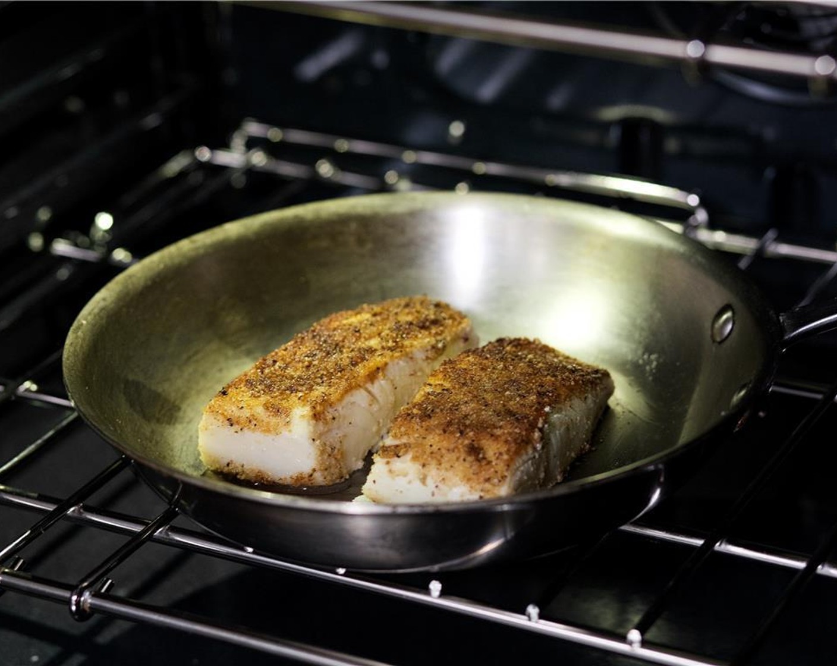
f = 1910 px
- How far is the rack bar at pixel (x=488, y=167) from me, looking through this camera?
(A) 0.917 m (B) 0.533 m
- A
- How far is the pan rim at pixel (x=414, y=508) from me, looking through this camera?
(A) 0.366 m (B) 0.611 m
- B
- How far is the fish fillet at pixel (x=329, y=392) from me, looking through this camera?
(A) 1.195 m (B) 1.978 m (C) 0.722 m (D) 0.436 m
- C
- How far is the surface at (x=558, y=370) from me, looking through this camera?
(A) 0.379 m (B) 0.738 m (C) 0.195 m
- B
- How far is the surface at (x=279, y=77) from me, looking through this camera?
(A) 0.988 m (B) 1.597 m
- A
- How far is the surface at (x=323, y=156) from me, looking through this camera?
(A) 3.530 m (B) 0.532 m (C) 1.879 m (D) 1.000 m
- D
